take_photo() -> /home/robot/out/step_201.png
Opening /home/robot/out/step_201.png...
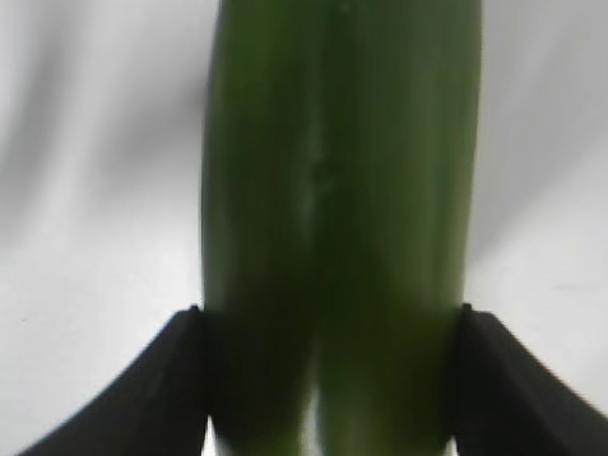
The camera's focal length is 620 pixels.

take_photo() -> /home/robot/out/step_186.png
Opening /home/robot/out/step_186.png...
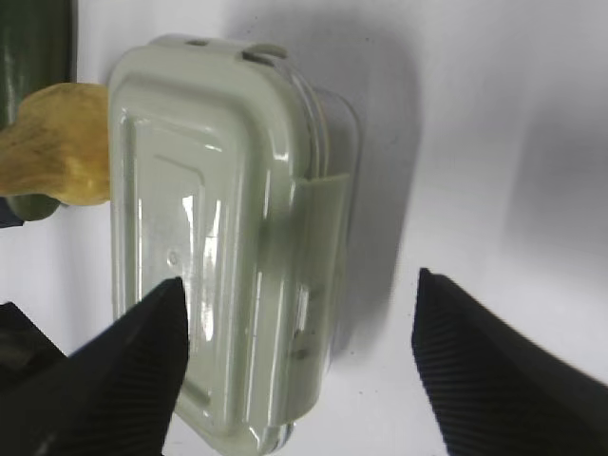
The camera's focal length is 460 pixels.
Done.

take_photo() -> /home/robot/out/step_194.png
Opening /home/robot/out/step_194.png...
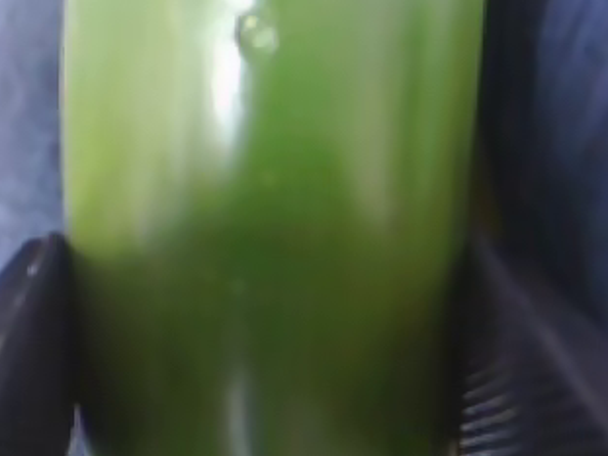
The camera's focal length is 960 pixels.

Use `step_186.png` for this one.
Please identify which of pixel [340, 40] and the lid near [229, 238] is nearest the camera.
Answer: The lid near [229, 238]
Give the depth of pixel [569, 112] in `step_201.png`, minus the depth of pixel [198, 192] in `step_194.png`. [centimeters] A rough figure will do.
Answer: 5 cm
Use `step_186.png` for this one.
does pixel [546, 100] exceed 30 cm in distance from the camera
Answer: No
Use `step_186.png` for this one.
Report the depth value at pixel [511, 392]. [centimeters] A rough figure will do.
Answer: Approx. 7 cm
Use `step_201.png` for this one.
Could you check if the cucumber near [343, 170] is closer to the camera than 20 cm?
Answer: Yes
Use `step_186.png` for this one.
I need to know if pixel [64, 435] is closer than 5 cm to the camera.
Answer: No
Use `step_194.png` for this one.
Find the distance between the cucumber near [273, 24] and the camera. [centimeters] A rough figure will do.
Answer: Approx. 9 cm
